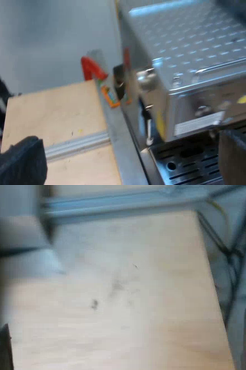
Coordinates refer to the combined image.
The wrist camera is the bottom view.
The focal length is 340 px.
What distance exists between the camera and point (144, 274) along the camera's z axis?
0.482 meters

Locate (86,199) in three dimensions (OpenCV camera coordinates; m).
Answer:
(-0.055, -0.117, 0.511)

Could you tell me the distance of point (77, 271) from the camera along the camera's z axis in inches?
19.17

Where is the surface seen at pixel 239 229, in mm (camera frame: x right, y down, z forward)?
(349, -144, 1037)

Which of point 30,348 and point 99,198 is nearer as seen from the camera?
point 30,348

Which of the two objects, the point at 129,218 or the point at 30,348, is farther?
the point at 129,218

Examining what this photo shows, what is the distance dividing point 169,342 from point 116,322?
73 millimetres

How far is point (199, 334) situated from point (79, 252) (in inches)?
8.04

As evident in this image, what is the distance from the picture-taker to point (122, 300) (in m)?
0.466

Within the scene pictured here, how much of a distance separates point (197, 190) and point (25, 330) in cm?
31.8

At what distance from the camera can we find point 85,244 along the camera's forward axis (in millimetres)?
506

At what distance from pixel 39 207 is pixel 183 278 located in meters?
0.220

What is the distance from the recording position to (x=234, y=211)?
1.469 m

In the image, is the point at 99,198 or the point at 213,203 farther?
the point at 213,203

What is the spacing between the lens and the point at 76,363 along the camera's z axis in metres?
0.431

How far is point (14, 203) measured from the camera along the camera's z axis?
440mm

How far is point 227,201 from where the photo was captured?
149.4cm
